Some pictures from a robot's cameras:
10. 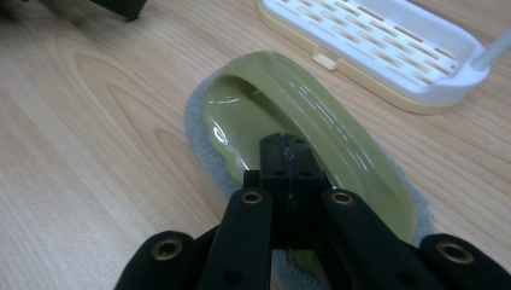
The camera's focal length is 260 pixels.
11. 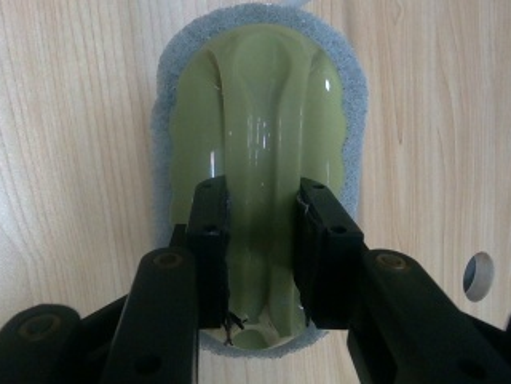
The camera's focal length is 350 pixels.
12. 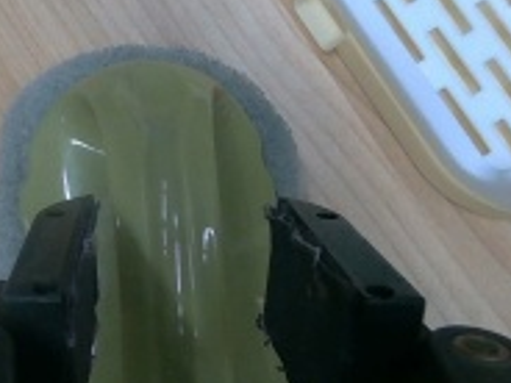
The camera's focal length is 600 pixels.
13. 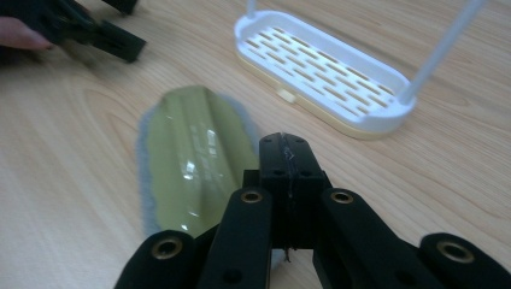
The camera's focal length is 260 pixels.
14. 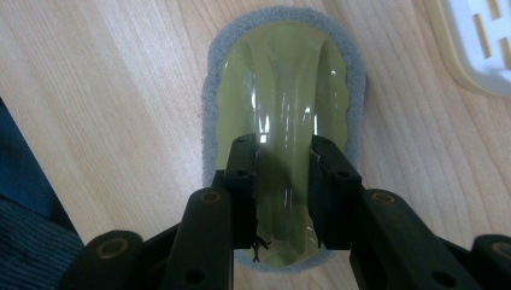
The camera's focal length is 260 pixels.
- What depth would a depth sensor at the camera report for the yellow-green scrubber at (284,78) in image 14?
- The depth is 9.4 centimetres.
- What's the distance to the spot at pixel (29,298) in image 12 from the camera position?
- It's roughly 6.9 centimetres from the lens.
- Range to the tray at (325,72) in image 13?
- Estimated at 22.7 centimetres.
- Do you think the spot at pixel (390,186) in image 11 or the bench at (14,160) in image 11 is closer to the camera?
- The nearer one is the bench at (14,160) in image 11.
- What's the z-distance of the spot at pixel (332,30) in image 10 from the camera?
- Somewhere near 18.6 centimetres.
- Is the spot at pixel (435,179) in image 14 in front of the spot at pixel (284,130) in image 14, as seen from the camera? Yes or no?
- no
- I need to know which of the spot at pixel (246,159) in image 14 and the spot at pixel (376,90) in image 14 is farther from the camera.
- The spot at pixel (376,90) in image 14 is farther.
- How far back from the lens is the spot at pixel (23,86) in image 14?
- The depth is 15.3 centimetres.
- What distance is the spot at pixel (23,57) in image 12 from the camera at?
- Around 16.8 centimetres.
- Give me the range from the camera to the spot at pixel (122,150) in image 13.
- Around 18.9 centimetres.
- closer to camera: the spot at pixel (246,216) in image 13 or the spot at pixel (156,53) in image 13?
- That would be the spot at pixel (246,216) in image 13.
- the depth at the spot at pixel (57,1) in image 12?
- 17.5 centimetres.
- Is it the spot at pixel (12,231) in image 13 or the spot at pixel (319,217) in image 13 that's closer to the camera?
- That's the spot at pixel (319,217) in image 13.
